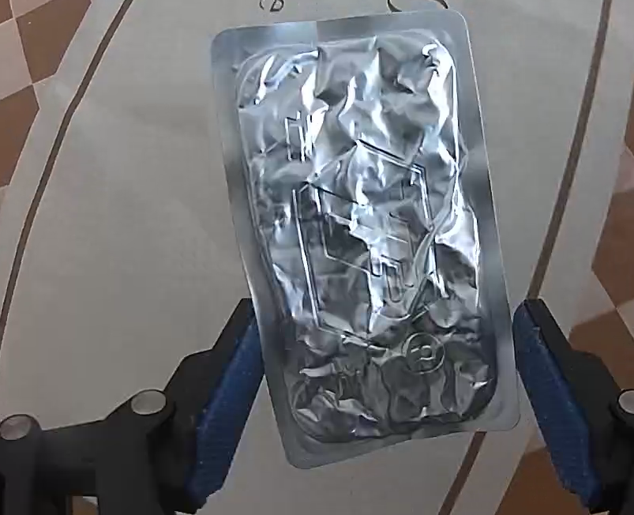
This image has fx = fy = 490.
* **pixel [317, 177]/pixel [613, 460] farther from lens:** pixel [317, 177]
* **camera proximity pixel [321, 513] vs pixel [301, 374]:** pixel [301, 374]
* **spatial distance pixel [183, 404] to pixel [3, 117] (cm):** 20.7
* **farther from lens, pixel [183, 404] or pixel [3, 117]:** pixel [3, 117]
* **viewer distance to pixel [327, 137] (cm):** 9.7
